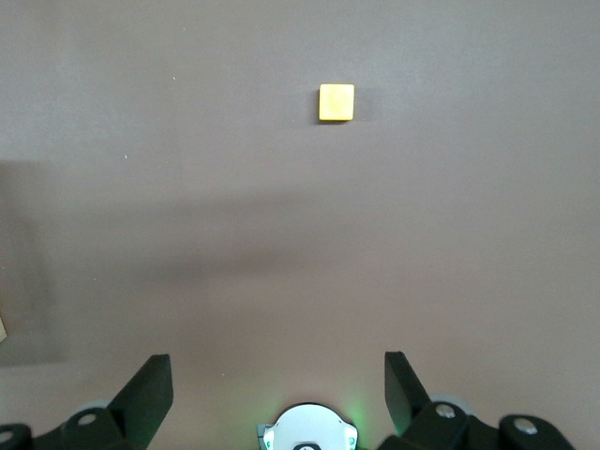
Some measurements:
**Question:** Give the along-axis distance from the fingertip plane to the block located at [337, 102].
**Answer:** 0.393m.

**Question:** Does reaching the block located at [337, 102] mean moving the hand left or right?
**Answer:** Right.

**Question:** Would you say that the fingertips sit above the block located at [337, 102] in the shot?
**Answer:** No.

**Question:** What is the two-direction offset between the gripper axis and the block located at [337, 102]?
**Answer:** 0.065m to the right, then 0.198m up.

